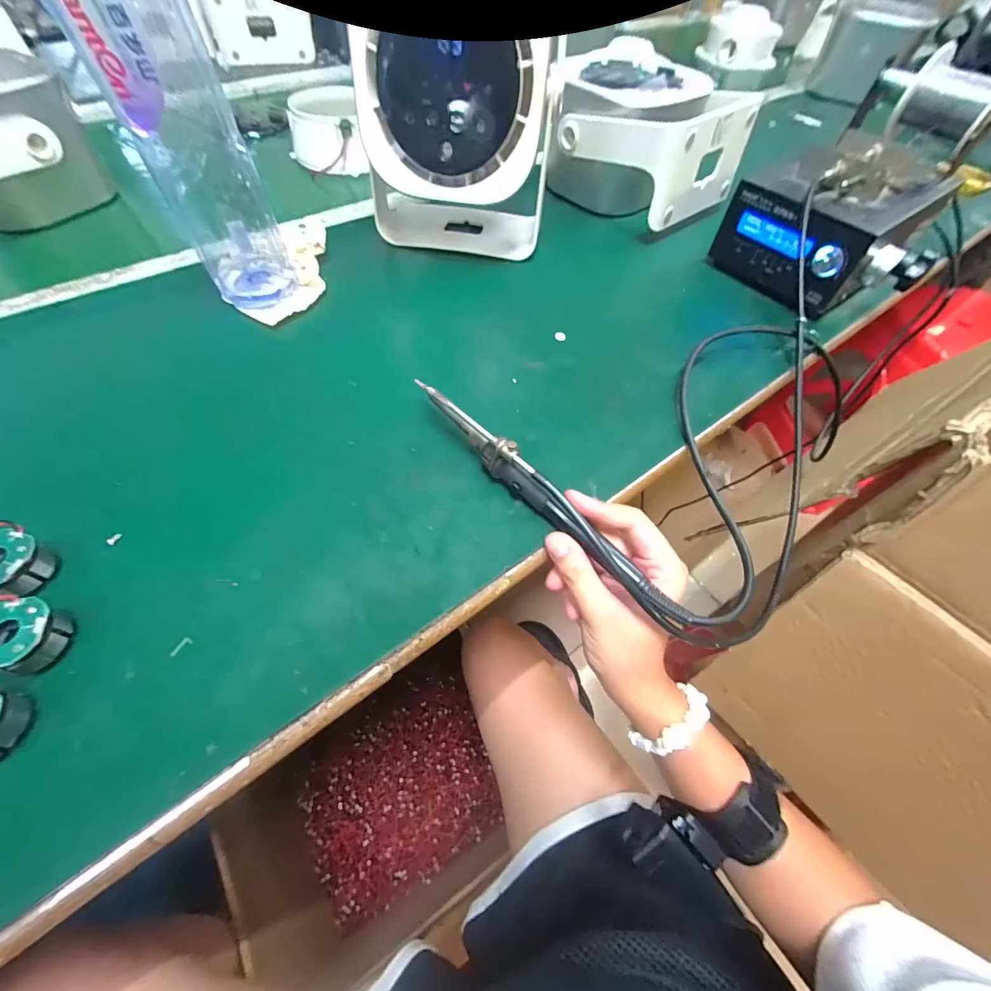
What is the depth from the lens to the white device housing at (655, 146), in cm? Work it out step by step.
Opposite edges: (554, 101), (737, 169)
True span parallel to the image plane ≈ 20.5 cm
Span in the image = √((737 - 554)² + (169 - 101)²) = 195 px
Focal length ≈ 430 px
Depth = focal length · true span / span in the image = 430 · 20.5 / 195 = 45.2 cm
